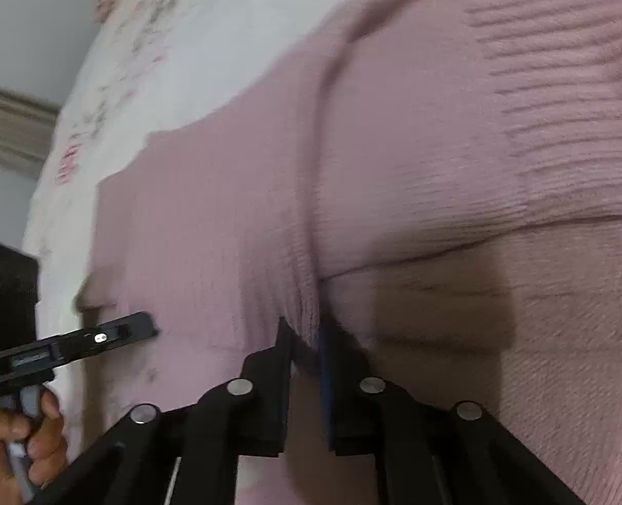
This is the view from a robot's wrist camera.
Input: Tell me which of the point at (403, 6) and the point at (478, 286) is more distant from the lens.
Output: The point at (403, 6) is the more distant one.
Input: Tell me which of the point at (247, 37) and the point at (529, 422) is more distant from the lens.
Output: The point at (247, 37) is the more distant one.
Input: Tell me which of the point at (161, 119) and the point at (399, 91) is more distant from the lens.
Output: The point at (161, 119) is the more distant one.
Input: For the log: distance between the point at (529, 422) and the point at (403, 6), in inches?
Output: Estimated: 7.7 inches.
